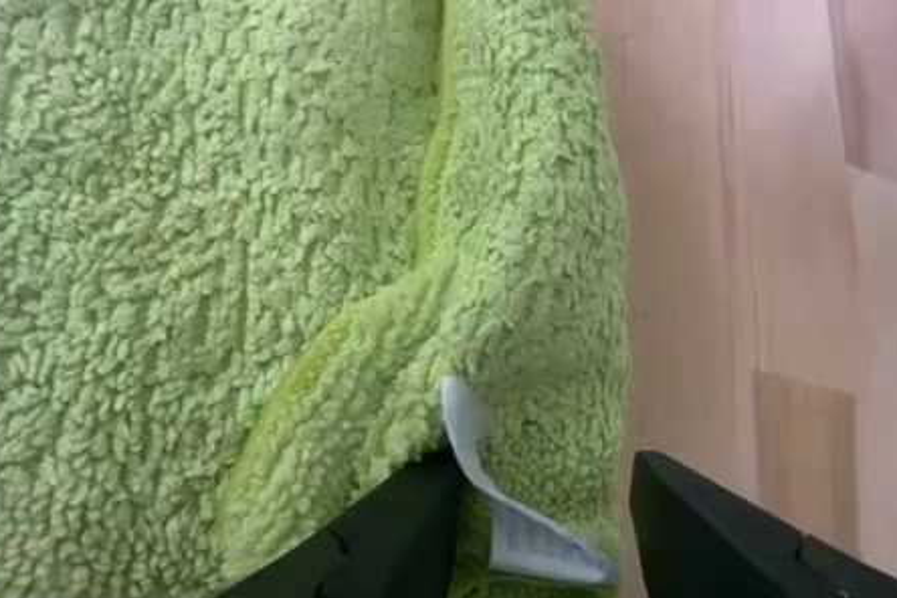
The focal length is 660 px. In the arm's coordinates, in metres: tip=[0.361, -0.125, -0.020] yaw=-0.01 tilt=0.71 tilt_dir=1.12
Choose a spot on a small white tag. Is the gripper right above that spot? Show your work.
Small white tag: pixel (500, 495)
Where the gripper would land: (554, 483)
Error right in the image ≈ -0.012 m
Error up in the image ≈ -0.003 m
Image right, in the arm's axes = (cos(yaw), sin(yaw)) = (cos(-0.01), sin(-0.01)) = (1.000, -0.010)
Image up, in the arm's axes = (-sin(yaw), cos(yaw)) = (0.010, 1.000)
Move = error right × image right + error up × image up = -0.012 × (1.000, -0.010) + (-0.003) × (0.010, 1.000) = (-0.012, -0.003) m
Target = tip + move = (0.361, -0.125) + (-0.012, -0.003) = (0.349, -0.128) m
Length of the move = √((-0.012)² + (-0.003)²) = 0.012 m
Lined up (within 0.02 m)? 0.012 < 0.02, so yes
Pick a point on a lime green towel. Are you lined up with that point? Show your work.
Lime green towel: pixel (148, 285)
Where the gripper would land: (554, 483)
Error right in the image ≈ -0.065 m
Error up in the image ≈ 0.029 m
Image right, in the arm's axes = (cos(yaw), sin(yaw)) = (cos(-0.01), sin(-0.01)) = (1.000, -0.010)
Image up, in the arm's axes = (-sin(yaw), cos(yaw)) = (0.010, 1.000)
Move = error right × image right + error up × image up = -0.065 × (1.000, -0.010) + 0.029 × (0.010, 1.000) = (-0.065, 0.030) m
Target = tip + move = (0.361, -0.125) + (-0.065, 0.030) = (0.296, -0.095) m
Length of the move = √((-0.065)² + 0.030²) = 0.072 m
Lined up (within 0.02 m)? 0.072 ≥ 0.02, so no
